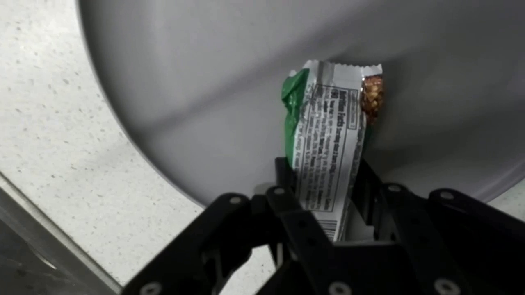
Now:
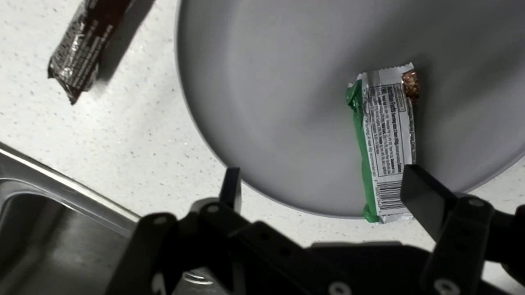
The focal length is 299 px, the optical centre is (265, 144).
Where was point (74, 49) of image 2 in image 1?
out of view
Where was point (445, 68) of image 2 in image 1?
[417, 92]
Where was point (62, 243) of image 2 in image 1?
out of view
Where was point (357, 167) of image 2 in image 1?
hidden
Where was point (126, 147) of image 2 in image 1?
out of view
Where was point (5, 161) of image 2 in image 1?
out of view
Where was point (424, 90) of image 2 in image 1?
[384, 114]
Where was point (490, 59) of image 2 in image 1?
[471, 97]
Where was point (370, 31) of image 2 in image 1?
[340, 7]
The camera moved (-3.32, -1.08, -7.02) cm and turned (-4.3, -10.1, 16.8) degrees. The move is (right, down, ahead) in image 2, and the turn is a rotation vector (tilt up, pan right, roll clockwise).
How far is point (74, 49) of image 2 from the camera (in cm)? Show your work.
Match in image 1: out of view, so can't triangulate
Depth ≈ 19.8 cm
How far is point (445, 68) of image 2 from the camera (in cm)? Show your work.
Match in image 1: (417, 92)
Lens distortion: small
With the camera's turn undone = (417, 92) rotated by (4.3, 10.1, -16.8) degrees = (465, 5)
Disparity in y = 5 - 68 = -63 px
Pixels from centre = 5 - 144 = -139 px
Depth = (focal length × move down - pixels from centre × move ahead) / disparity = (299 × (-1.08) - (-139) × (-7.02)) / (-63) = (-322.92 - 975.78) / (-63) = -1298.7 / (-63) = 20.6 cm
